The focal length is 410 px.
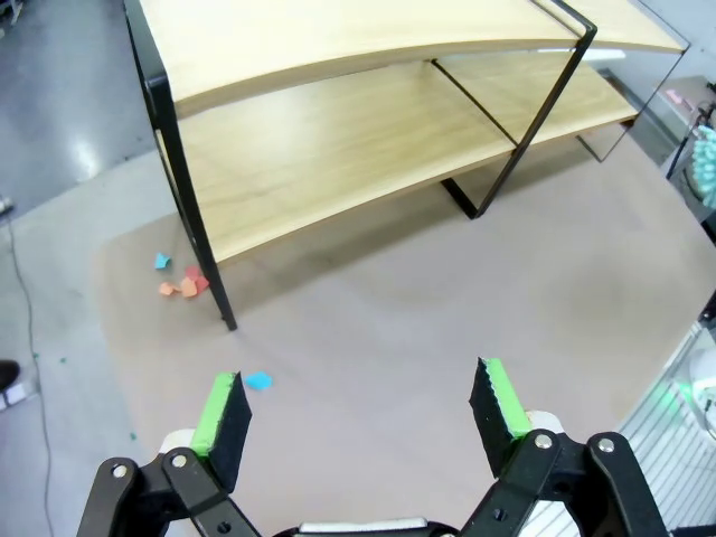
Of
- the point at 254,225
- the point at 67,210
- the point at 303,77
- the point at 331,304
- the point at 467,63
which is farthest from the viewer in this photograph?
the point at 67,210

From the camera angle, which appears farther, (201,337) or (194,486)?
(201,337)

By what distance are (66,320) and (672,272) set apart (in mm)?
1831

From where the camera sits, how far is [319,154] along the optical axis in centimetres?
42.3

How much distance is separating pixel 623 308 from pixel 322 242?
51.9cm

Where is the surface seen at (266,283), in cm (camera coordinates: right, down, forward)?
(-12.1, 1.2, 52.6)

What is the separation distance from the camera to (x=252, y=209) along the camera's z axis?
0.378 meters

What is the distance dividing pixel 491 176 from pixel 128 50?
2.492 m

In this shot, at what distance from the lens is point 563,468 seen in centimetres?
8.7

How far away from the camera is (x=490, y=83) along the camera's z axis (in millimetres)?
551

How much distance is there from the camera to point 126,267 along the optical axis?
505mm

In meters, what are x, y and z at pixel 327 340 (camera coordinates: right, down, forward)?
(-0.039, 0.083, 0.503)

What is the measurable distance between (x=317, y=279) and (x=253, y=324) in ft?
0.345

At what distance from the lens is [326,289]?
53.5cm

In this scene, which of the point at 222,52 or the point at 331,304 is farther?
the point at 331,304

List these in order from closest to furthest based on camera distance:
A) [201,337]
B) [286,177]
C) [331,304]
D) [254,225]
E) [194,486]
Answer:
[194,486] → [254,225] → [286,177] → [201,337] → [331,304]

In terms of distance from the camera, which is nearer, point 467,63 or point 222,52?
point 222,52

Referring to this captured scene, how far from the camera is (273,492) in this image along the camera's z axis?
0.408 meters

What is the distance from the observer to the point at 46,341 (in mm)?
1178

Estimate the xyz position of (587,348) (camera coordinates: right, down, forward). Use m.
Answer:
(0.354, 0.114, 0.551)

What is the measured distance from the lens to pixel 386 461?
17.48 inches

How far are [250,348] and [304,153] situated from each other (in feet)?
0.792

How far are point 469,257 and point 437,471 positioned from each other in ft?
1.012
